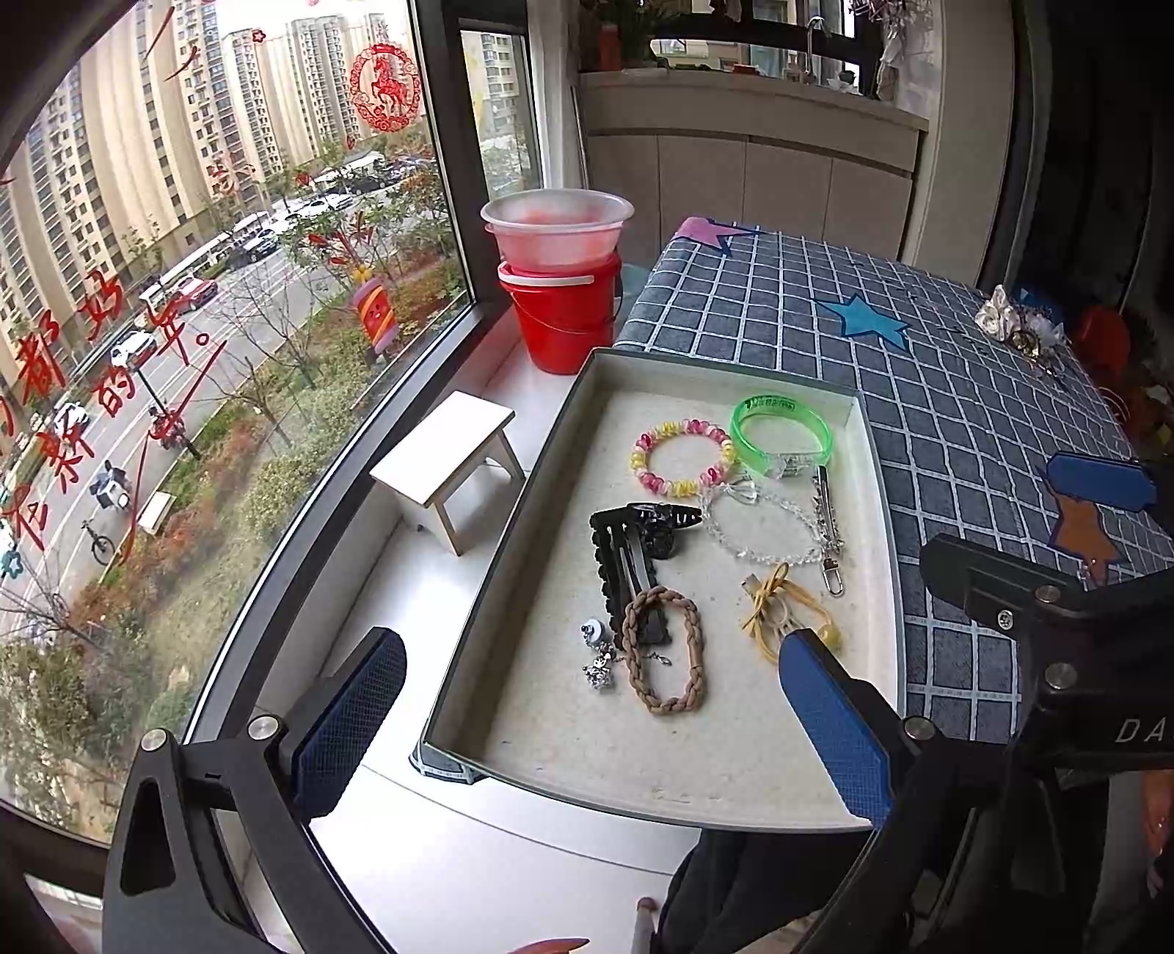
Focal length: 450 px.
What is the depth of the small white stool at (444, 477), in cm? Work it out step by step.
Actual size ≈ 30.8 cm
Endpoints: (410, 519), (504, 407)
Apparent size = √((504 - 410)² + (519 - 407)²) = 146 px
Distance = focal length · actual size / apparent size = 450 · 30.8 / 146 = 94.9 cm
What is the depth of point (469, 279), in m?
1.187
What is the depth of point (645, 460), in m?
0.294
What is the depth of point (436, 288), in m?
1.065
